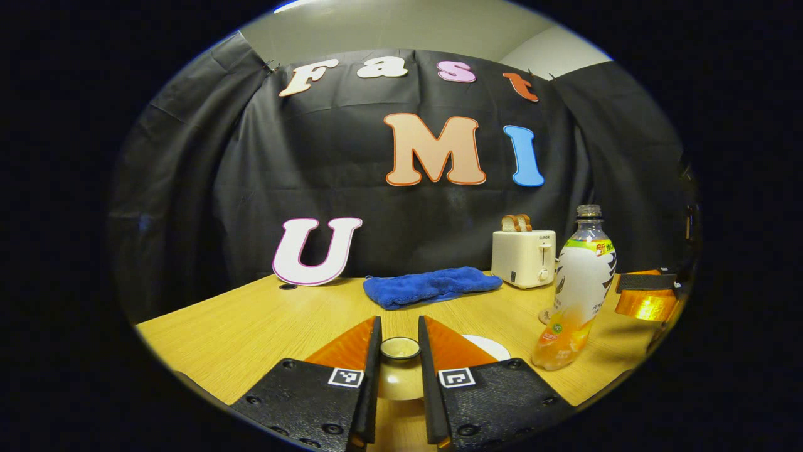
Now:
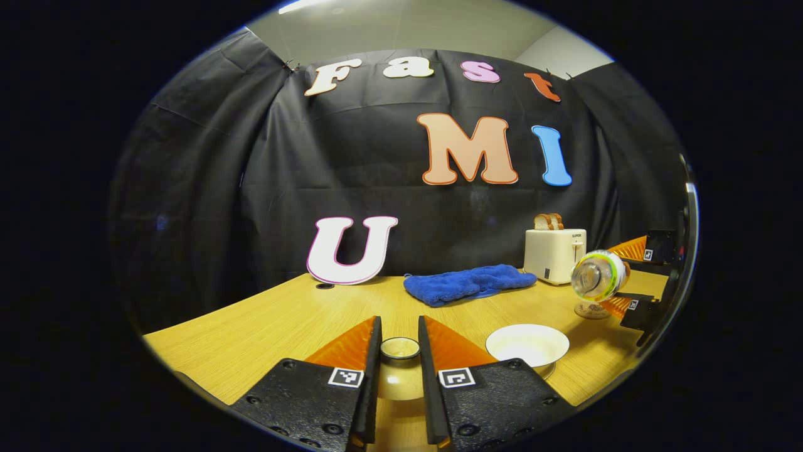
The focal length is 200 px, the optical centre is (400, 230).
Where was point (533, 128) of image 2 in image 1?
[505, 128]
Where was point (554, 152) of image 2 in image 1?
[526, 152]
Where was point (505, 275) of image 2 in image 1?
[467, 278]
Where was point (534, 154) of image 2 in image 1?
[505, 155]
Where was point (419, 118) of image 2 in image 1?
[386, 118]
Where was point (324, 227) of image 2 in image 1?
[290, 228]
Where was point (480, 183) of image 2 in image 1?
[446, 184]
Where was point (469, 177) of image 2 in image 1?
[434, 177]
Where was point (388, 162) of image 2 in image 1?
[353, 163]
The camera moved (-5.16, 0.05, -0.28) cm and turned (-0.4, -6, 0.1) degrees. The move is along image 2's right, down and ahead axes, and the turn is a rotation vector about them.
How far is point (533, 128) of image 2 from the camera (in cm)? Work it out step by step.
Match in image 1: (505, 128)
Lens distortion: too large to triangulate
Depth by eye ≈ 57.5 cm
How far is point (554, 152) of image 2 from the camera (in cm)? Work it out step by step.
Match in image 1: (526, 152)
Lens distortion: too large to triangulate
Depth by eye ≈ 56.3 cm
